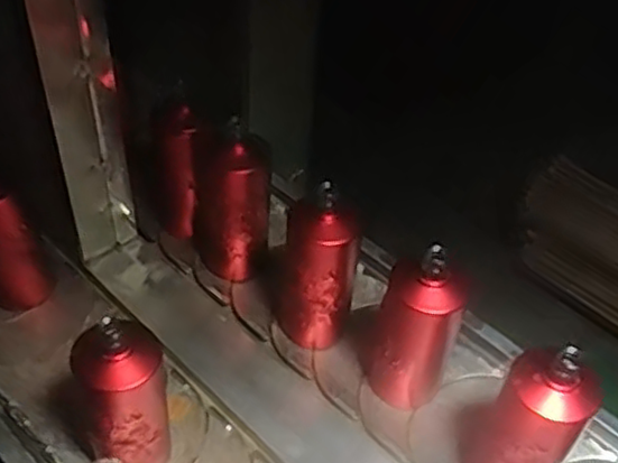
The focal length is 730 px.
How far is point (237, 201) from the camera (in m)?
0.886
